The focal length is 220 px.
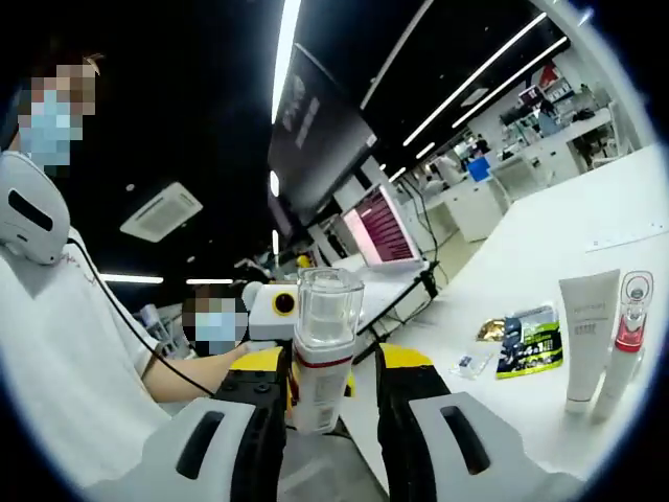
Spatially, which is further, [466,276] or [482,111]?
[482,111]

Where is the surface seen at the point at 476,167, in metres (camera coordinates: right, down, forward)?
(1.759, -1.021, 2.122)

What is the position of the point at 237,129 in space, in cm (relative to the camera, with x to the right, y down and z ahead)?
(-103.3, -136.9, 203.9)

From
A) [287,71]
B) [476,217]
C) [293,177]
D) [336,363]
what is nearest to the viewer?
[336,363]

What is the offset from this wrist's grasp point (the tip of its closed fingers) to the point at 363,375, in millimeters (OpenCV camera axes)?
(68, 248, 352)

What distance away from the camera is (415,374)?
75 mm

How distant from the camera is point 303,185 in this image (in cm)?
76.0

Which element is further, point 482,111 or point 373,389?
point 482,111

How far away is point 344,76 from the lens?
214.9cm

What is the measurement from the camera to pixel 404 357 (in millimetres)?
89

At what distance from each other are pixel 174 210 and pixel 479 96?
6449 mm

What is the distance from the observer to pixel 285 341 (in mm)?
228

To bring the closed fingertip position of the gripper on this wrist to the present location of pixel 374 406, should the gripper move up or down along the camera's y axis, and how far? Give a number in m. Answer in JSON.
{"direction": "down", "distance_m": 0.246}

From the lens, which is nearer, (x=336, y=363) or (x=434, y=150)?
(x=336, y=363)

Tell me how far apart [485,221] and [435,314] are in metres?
2.358

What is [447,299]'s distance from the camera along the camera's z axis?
0.565m

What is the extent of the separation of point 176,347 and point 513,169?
20.977 feet

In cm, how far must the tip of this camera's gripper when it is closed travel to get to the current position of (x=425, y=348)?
40.0

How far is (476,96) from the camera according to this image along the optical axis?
344.7 centimetres

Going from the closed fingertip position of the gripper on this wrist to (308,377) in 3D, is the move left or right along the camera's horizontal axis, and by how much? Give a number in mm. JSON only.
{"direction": "left", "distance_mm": 22}

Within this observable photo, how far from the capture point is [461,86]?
311.3 cm

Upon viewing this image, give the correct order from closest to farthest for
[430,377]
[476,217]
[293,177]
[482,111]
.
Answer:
[430,377]
[293,177]
[476,217]
[482,111]

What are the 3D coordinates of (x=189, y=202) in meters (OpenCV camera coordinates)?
(-1.762, -0.623, 2.322)

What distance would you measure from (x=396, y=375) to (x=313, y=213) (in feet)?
2.536

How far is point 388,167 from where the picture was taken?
5138 millimetres

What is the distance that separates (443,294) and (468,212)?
236.3 centimetres

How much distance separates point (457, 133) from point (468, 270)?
548.6cm
